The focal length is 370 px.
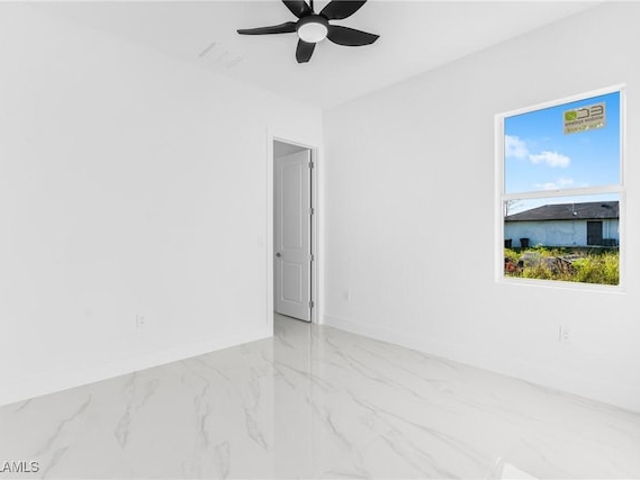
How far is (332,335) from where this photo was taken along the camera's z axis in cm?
428

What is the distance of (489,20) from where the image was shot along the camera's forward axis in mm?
2805

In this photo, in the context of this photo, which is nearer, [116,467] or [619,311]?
[116,467]

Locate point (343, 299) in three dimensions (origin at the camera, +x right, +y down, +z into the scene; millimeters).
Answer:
(287, 724, 4503)

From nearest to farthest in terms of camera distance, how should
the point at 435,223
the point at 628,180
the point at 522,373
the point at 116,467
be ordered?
the point at 116,467
the point at 628,180
the point at 522,373
the point at 435,223

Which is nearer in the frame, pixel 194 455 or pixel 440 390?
pixel 194 455

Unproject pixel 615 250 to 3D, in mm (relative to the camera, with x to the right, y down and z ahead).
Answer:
(2094, 72, 2622)

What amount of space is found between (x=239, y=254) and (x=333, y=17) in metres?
2.39

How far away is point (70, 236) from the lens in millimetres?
2841

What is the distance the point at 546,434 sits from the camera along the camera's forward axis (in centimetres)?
219

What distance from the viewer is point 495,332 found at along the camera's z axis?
10.4ft

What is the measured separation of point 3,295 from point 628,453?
13.0ft

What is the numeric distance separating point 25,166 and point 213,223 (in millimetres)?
1519

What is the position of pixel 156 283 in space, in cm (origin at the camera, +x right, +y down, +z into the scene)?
(-146, 39, 333)

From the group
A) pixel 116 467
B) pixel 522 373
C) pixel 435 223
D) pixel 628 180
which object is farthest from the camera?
pixel 435 223

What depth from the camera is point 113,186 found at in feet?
10.0

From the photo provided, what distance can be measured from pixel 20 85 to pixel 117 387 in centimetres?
230

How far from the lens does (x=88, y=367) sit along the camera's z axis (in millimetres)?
2917

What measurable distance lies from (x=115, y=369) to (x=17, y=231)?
1288 millimetres

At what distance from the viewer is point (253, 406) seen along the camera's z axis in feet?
8.25

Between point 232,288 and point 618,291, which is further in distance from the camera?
point 232,288

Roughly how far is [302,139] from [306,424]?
3.23m

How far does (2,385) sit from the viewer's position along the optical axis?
2.54 metres
